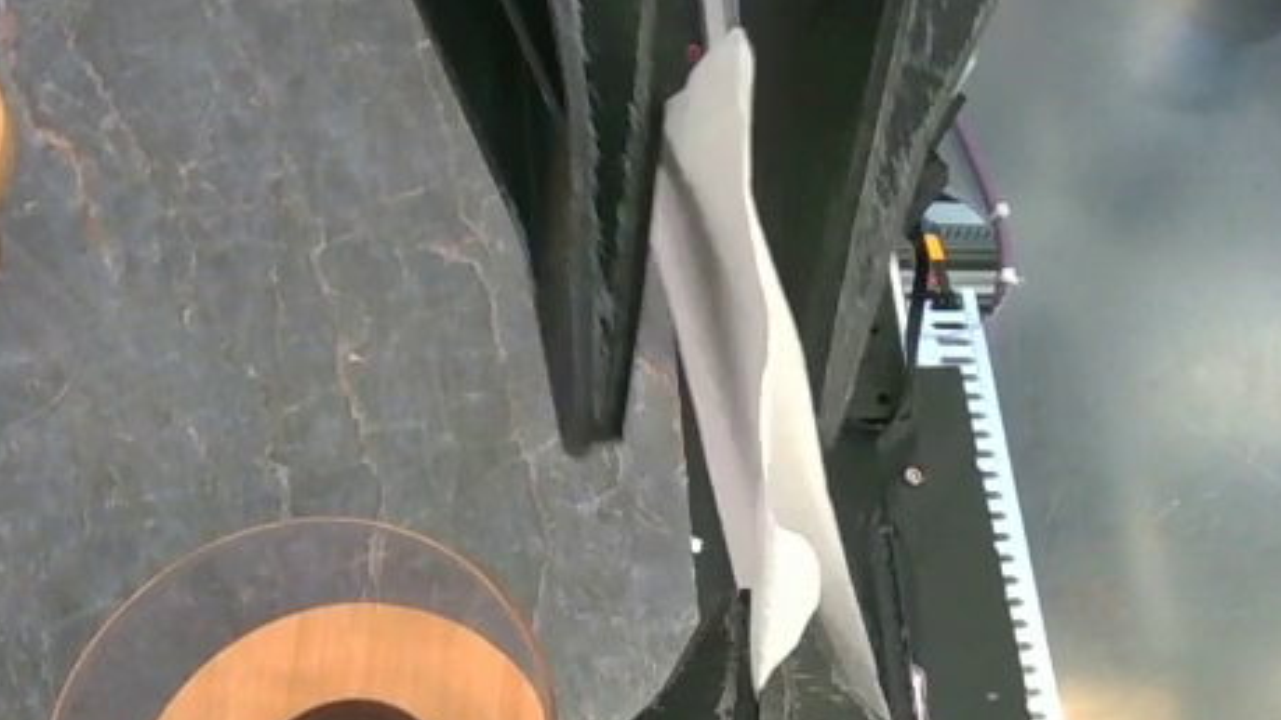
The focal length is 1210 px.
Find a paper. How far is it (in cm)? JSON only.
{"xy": [735, 330], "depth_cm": 12.9}
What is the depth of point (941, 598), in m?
0.559
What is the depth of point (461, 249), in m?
0.600
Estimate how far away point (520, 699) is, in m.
0.367
